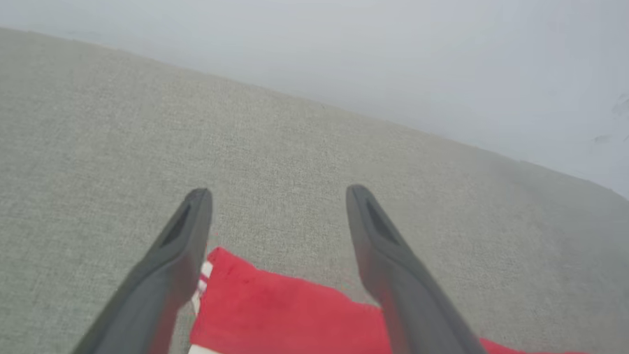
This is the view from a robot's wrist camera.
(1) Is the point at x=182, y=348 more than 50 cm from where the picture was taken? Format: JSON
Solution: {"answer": false}
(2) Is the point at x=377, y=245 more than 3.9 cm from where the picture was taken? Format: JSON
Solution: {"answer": true}
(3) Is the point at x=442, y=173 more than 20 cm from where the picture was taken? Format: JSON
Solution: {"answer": true}
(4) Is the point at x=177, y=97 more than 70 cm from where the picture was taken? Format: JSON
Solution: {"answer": false}
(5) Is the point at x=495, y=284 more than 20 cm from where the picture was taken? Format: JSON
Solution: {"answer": true}
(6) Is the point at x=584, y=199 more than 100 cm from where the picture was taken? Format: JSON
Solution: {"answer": false}
